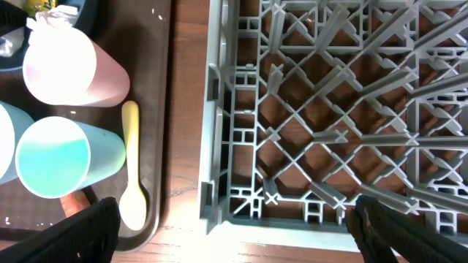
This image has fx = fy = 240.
Operator: Along the line the hand is pointing, how far ahead of the fingertips does the dishwasher rack at 330,109 lie, in centimeters? Digits only.
Robot: 19
Operator: Measure the sideways offset of the dishwasher rack at 330,109 from the jaws. [centimeters]
Robot: 11 to the right
